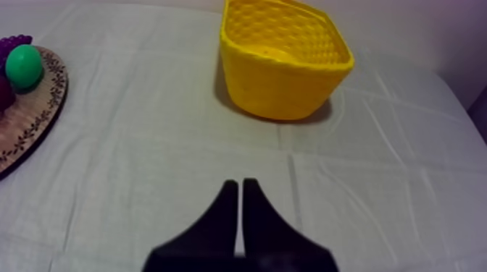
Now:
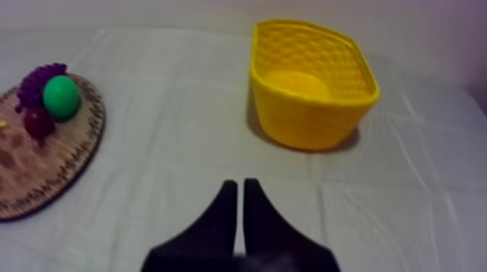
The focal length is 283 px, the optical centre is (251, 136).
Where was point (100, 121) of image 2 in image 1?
[62, 90]
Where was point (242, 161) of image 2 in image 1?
[208, 130]
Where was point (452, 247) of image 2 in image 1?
[433, 224]
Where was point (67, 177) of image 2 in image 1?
[25, 147]
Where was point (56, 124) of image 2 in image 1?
[18, 96]
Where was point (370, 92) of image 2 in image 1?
[345, 62]
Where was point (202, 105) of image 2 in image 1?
[168, 76]
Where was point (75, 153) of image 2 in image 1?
[34, 122]
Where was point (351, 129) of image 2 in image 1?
[324, 100]
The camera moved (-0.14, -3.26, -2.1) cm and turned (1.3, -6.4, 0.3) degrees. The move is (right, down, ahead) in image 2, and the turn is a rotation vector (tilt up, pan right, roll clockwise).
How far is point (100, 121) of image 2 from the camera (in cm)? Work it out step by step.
In image 1: (62, 90)
Lens distortion: too large to triangulate
Depth by eye ≈ 37.3 cm
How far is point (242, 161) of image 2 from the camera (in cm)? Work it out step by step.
In image 1: (208, 130)
Lens distortion: small
With the camera's turn undone = (208, 130) rotated by (-1.3, 6.4, -0.3) degrees = (240, 137)
Shift in y = 137 − 161 = -24 px
Pixels from centre = 137 − 136 = 1 px
Depth = (focal length × move down − pixels from centre × move ahead) ÷ shift = (283 × (-3.26) − 1 × (-2.1)) ÷ (-24) = (-922.58 − (-2.1)) ÷ (-24) = -920.48 ÷ (-24) = 38.4 cm
